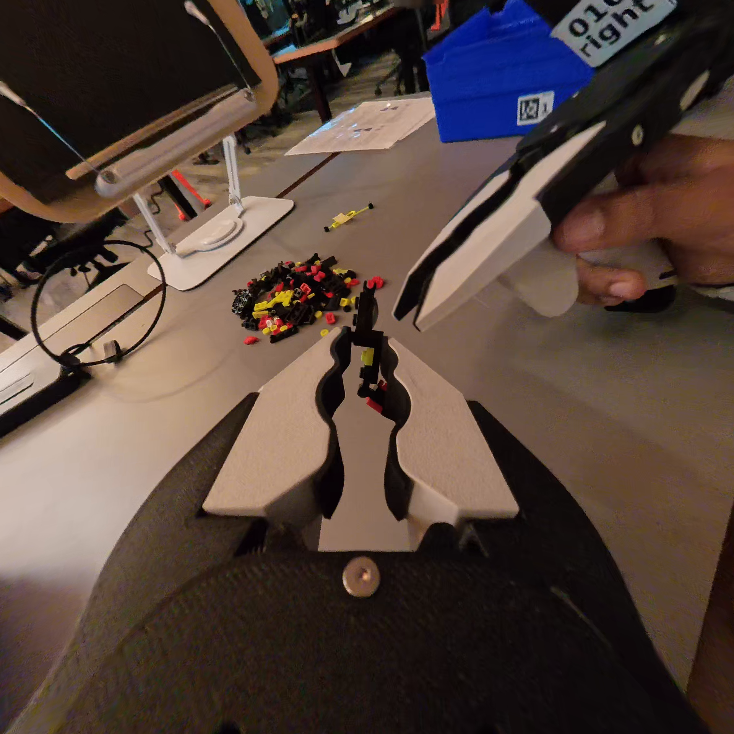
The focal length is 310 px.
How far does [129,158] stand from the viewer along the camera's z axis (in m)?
0.309

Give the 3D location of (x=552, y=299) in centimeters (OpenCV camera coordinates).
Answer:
(8.8, -3.2, 14.6)

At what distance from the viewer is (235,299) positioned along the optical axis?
0.355 m

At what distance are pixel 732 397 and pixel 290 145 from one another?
13.002 feet

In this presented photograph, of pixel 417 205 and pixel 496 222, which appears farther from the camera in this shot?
pixel 417 205

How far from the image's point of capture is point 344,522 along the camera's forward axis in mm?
186

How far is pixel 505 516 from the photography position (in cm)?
6.3

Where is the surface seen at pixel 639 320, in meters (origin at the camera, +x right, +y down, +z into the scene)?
(0.185, -0.032, 0.209)

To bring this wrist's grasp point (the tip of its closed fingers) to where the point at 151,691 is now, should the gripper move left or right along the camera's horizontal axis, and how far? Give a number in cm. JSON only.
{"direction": "left", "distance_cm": 2.7}

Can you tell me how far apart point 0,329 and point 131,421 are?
183.7 cm

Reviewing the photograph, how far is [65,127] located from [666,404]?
1.734 feet

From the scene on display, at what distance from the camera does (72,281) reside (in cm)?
261.7

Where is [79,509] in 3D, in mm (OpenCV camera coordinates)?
(-233, 116, 249)

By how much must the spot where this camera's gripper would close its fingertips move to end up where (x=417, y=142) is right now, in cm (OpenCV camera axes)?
(8.2, -35.2, 35.0)

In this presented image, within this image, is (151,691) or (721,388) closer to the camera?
(151,691)

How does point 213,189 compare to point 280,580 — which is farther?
point 213,189

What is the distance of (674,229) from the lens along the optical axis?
134mm

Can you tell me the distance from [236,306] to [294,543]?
1.101ft

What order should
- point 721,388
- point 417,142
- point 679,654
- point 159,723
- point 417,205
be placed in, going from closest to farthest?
1. point 159,723
2. point 679,654
3. point 721,388
4. point 417,205
5. point 417,142

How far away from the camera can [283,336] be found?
0.301 metres

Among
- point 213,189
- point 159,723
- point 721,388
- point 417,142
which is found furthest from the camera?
point 213,189

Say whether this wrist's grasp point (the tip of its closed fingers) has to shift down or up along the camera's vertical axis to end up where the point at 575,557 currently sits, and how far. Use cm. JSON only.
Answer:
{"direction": "down", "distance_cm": 4.9}

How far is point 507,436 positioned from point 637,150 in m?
0.118

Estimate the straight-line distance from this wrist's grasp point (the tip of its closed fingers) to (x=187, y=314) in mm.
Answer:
327

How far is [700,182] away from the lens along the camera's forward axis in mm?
129

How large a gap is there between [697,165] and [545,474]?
16.6 centimetres

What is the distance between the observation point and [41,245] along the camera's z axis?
182.4 cm
